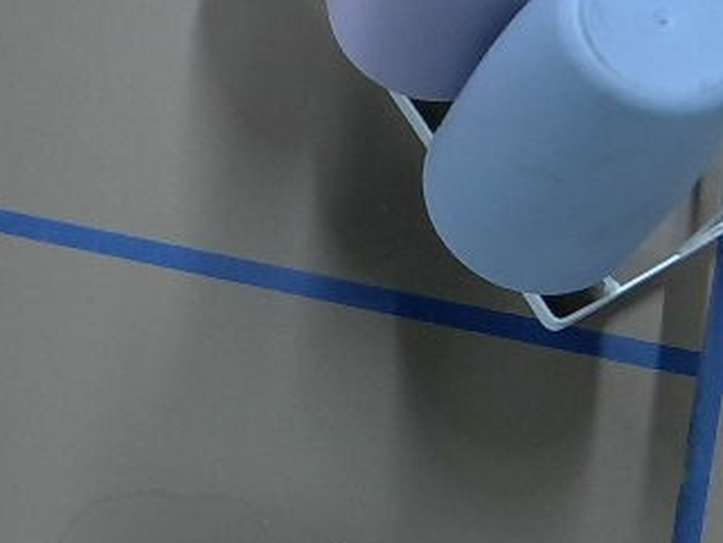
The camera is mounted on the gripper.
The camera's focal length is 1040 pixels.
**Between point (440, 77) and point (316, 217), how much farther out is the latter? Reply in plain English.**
65 mm, approximately.

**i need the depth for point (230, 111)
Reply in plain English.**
It's 439 mm away.

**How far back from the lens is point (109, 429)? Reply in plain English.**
About 403 mm from the camera.

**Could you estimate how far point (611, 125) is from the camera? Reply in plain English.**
I'd estimate 273 mm.

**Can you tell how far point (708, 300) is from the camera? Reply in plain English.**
Roughly 420 mm from the viewpoint.

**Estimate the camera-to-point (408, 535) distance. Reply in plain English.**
It's roughly 395 mm from the lens.

